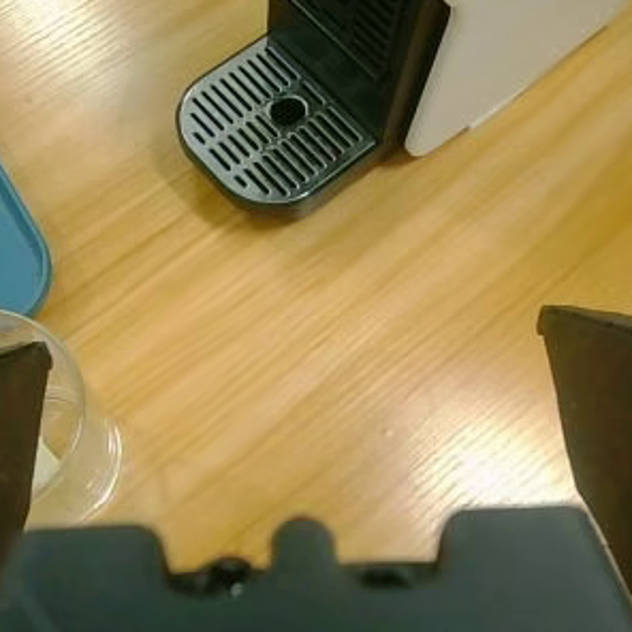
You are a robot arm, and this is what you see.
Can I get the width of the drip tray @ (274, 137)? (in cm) Approximately 8.4 cm.
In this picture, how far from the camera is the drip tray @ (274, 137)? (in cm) Close to 30.7 cm.
